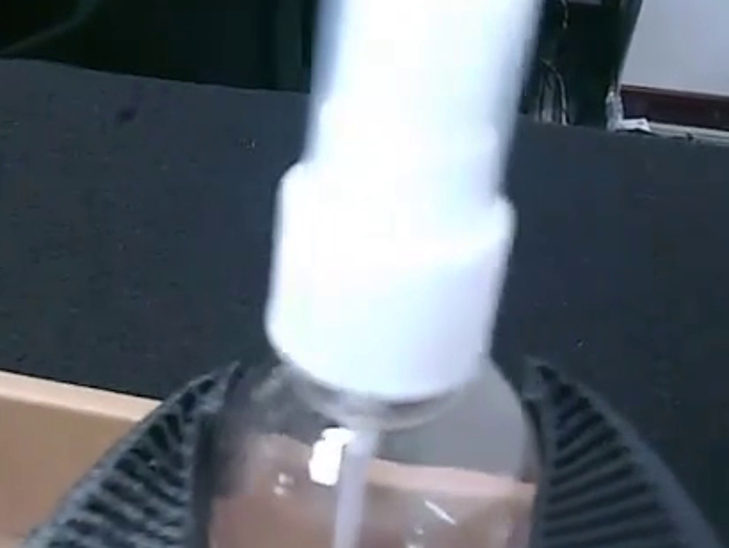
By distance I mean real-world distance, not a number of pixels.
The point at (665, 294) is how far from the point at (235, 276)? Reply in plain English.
That's roughly 4.9 inches.
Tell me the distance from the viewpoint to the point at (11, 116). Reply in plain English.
Looks like 11.2 inches.
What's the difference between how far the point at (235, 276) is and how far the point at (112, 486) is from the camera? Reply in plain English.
Around 5.6 inches, I think.
